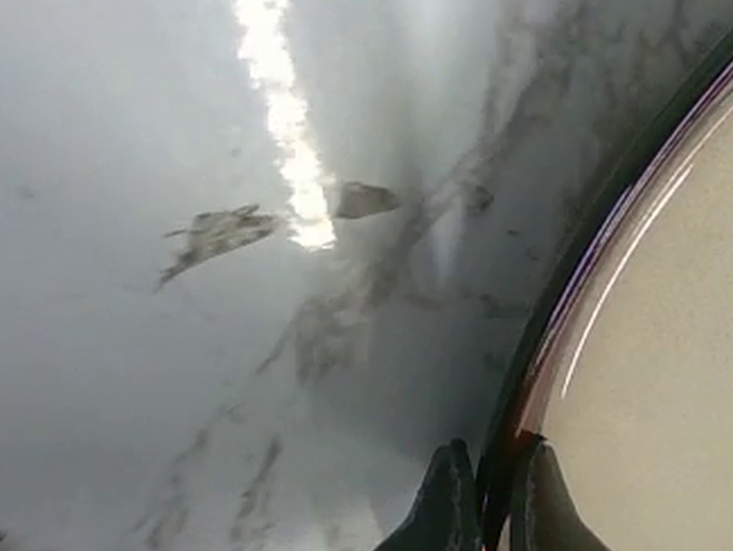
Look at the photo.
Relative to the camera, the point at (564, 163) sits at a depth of 134 mm.
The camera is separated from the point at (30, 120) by 96 mm.
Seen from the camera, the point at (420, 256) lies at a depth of 129 mm.
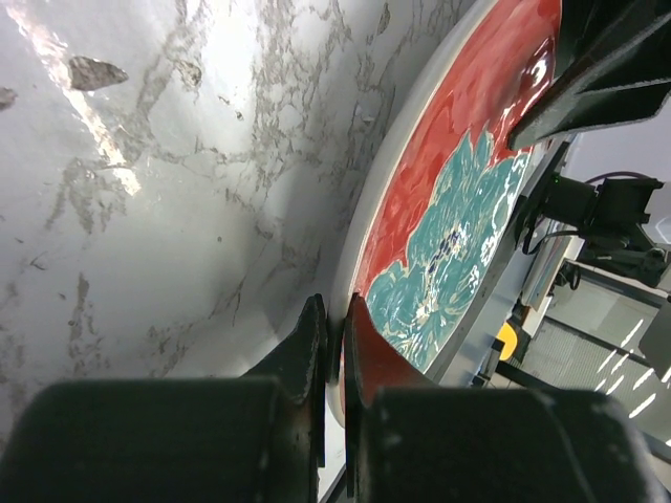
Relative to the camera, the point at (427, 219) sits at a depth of 200 mm.
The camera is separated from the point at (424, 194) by 183 mm.
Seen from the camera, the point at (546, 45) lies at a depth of 209 mm.
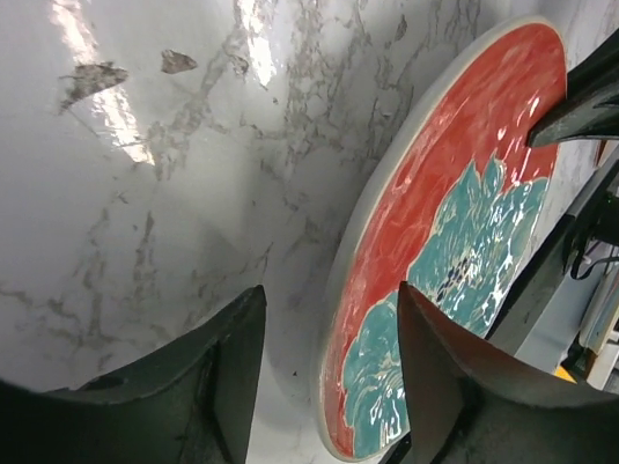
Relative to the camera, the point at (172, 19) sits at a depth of 104 mm.
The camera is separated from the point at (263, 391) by 183 mm.
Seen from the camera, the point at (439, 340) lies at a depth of 92 mm.
